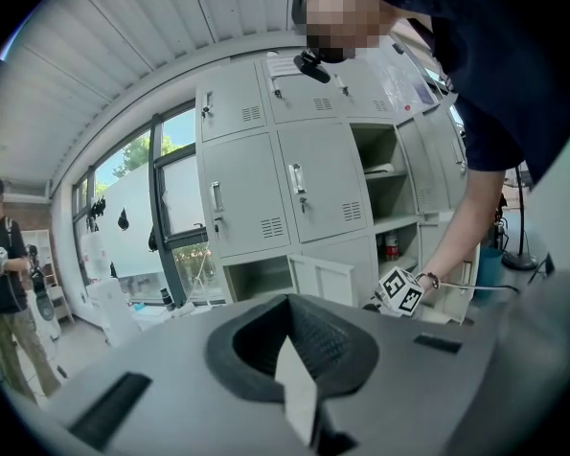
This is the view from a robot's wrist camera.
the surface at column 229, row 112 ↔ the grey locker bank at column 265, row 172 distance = 12.0 inches
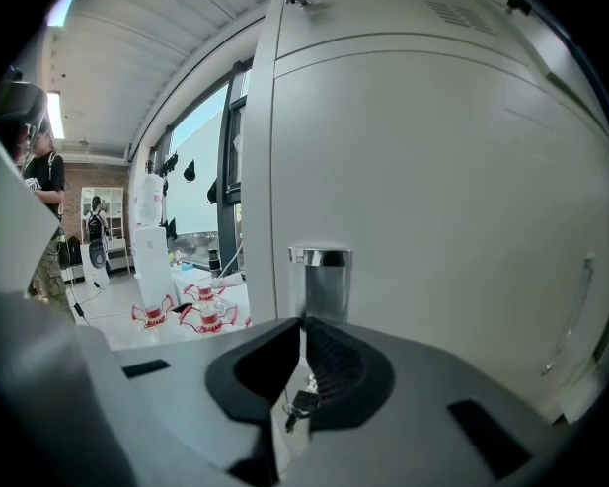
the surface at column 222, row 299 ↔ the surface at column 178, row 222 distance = 64.8 inches
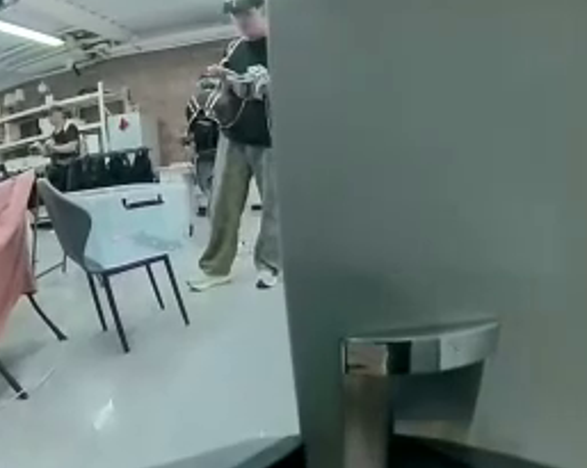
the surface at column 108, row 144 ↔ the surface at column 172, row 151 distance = 34.9 inches
